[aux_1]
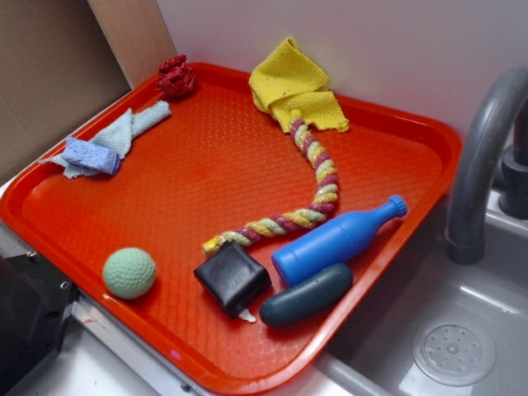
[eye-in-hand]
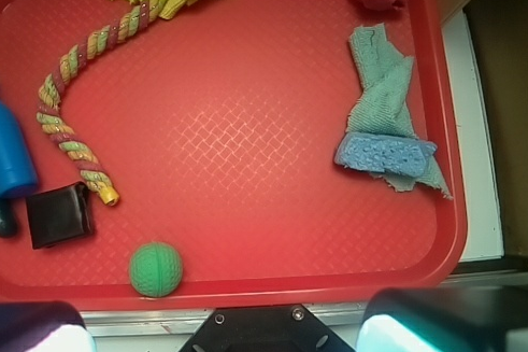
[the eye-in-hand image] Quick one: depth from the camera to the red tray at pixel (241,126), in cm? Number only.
31.5

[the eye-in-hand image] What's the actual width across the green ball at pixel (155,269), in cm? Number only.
4.1

